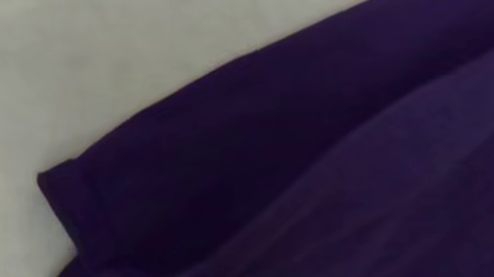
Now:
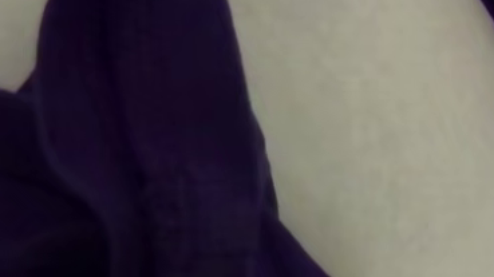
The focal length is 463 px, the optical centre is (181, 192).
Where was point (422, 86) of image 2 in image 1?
out of view
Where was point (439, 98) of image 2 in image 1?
out of view
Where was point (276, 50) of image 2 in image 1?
out of view
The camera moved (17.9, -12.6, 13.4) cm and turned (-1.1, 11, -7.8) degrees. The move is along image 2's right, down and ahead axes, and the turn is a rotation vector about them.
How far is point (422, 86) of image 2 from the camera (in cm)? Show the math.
Match in image 1: out of view, so can't triangulate
Depth ~ 27.5 cm
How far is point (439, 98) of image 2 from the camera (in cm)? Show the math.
Match in image 1: out of view, so can't triangulate
Depth ~ 28.3 cm
